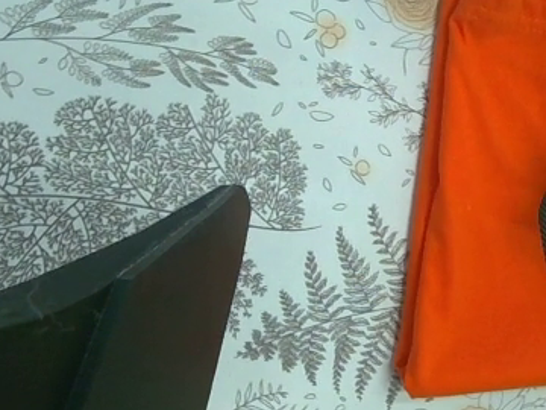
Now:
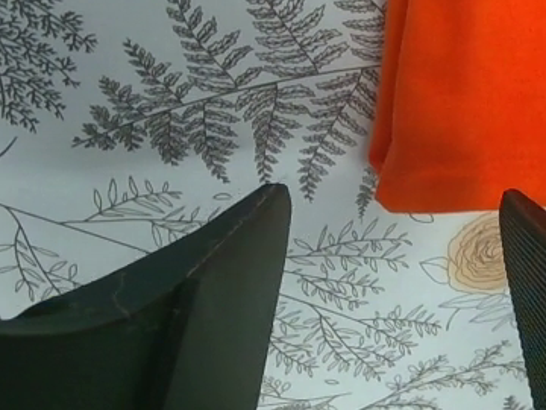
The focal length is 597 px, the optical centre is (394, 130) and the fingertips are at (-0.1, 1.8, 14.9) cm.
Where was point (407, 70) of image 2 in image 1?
[421, 304]
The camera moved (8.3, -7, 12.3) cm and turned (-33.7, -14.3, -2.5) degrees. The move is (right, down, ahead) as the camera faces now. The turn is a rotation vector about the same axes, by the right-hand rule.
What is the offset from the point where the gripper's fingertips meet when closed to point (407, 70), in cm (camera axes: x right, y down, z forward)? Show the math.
Match in image 1: (421, 304)
Lens distortion: small
Without the rotation = (421, 304) rotated by (33.7, 14.3, 2.5) degrees = (580, -55)
Shift in x = 580 - 407 = 173 px
Pixels from centre = 580 - 394 = 186 px
Depth = (focal length · move right - pixels from centre · move ahead) / shift = (597 · 8.3 - 186 · 12.3) / 173 = (4955.1 - 2287.8) / 173 = 2667.3 / 173 = 15.4 cm
Right of the camera = (x - centre x) · depth / focal length = (407 - 394) · 15.4 / 597 = 0.3 cm
Down from the camera = (y - centre y) · depth / focal length = (70 - 130) · 15.4 / 597 = -1.5 cm
From the fingertips = (right, down, depth) - fingertips = (0.3, -1.5, 15.4) - (-0.1, 1.8, 14.9) = (0.4, -3.3, 0.5) cm
Would closing now pinch that exact spot? no
